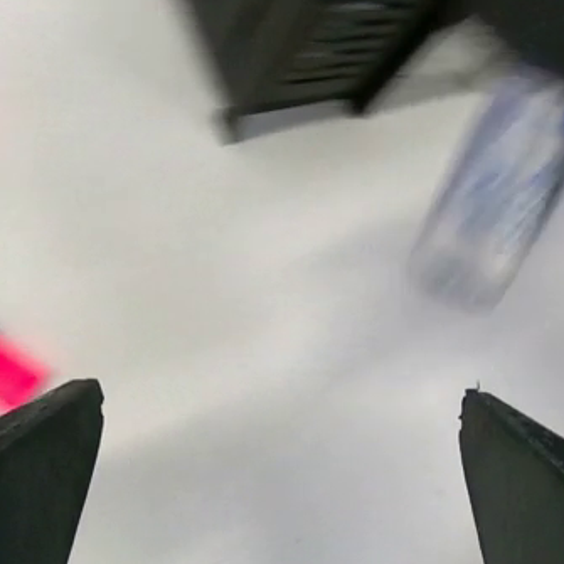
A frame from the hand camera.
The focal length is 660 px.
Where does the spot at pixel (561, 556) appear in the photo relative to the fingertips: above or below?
below
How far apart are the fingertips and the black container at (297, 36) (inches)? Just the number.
10
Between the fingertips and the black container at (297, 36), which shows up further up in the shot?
the black container at (297, 36)
